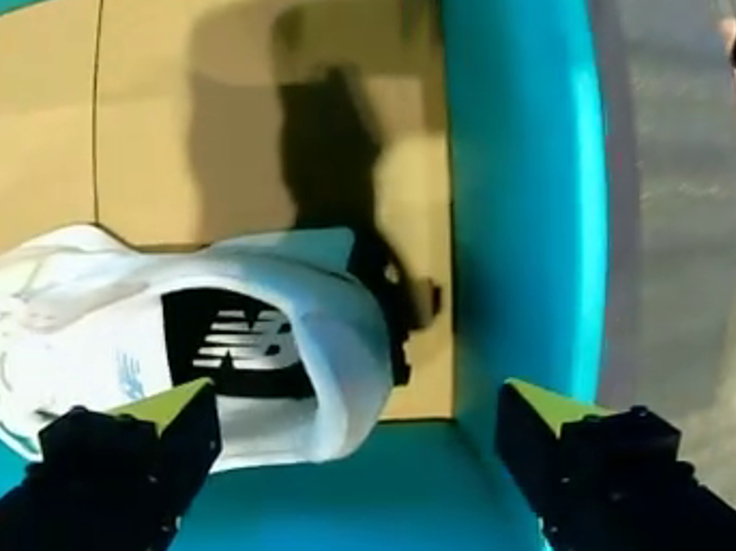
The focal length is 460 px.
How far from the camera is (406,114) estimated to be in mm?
235

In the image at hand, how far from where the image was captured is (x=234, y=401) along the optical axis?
0.670ft

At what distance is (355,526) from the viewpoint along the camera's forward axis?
176 millimetres

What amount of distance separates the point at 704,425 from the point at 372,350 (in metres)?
0.345

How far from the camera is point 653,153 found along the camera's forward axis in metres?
0.254

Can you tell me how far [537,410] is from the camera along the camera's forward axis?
0.090 metres

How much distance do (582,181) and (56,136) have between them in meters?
0.280

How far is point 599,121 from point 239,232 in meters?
0.189

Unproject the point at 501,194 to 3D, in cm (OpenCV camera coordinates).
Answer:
(5.4, -3.2, 17.5)

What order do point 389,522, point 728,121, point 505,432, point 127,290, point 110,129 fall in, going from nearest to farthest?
point 505,432, point 127,290, point 389,522, point 110,129, point 728,121

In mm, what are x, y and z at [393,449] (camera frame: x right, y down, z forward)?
(14, 98, 241)

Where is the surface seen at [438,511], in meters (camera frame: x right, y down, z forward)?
(0.032, 0.108, 0.184)

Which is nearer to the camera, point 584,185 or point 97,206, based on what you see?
point 584,185

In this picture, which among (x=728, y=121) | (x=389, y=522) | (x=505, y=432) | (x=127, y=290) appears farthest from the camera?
(x=728, y=121)

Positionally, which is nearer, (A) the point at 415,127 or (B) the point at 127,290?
(B) the point at 127,290

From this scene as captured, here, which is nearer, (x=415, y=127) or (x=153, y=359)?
(x=153, y=359)

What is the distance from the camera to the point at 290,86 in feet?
0.749

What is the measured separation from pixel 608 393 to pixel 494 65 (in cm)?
23.9

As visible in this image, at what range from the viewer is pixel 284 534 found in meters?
0.170

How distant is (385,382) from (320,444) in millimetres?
35

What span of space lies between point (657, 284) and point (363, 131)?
22.5 cm

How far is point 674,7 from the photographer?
0.236 meters

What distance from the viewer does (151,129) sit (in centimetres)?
22.7
